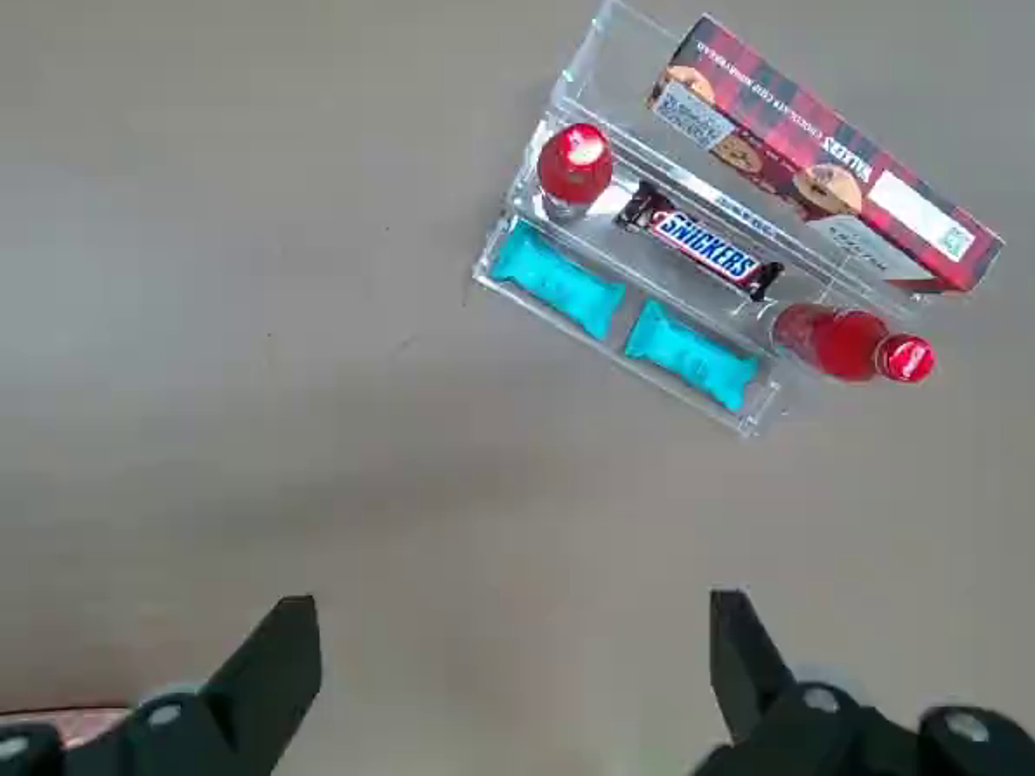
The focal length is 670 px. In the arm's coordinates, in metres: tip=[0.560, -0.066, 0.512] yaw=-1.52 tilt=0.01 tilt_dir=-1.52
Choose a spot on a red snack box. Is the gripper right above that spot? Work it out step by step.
Red snack box: pixel (761, 124)
Going straight down, the gripper lands at: (545, 358)
Offset right in the image ≈ 0.135 m
Offset up in the image ≈ 0.166 m
Image right, in the arm's axes = (cos(yaw), sin(yaw)) = (cos(-1.52), sin(-1.52)) = (0.051, -0.999)
Image up, in the arm's axes = (-sin(yaw), cos(yaw)) = (0.999, 0.051)
Move = offset right · image right + offset up · image up = 0.135 · (0.051, -0.999) + 0.166 · (0.999, 0.051) = (0.173, -0.126) m
Target = tip + move = (0.560, -0.066) + (0.173, -0.126) = (0.733, -0.192) m
Length of the move = √(0.173² + (-0.126)²) = 0.214 m
Lined up (within 0.02 m)? 0.214 ≥ 0.02, so no
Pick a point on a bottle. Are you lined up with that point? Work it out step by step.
Bottle: pixel (851, 346)
Going straight down, the gripper lands at: (545, 358)
Offset right in the image ≈ 0.208 m
Offset up in the image ≈ 0.028 m
Image right, in the arm's axes = (cos(yaw), sin(yaw)) = (cos(-1.52), sin(-1.52)) = (0.051, -0.999)
Image up, in the arm's axes = (-sin(yaw), cos(yaw)) = (0.999, 0.051)
Move = offset right · image right + offset up · image up = 0.208 · (0.051, -0.999) + 0.028 · (0.999, 0.051) = (0.039, -0.206) m
Target = tip + move = (0.560, -0.066) + (0.039, -0.206) = (0.599, -0.272) m
Length of the move = √(0.039² + (-0.206)²) = 0.210 m
Lined up (within 0.02 m)? 0.210 ≥ 0.02, so no
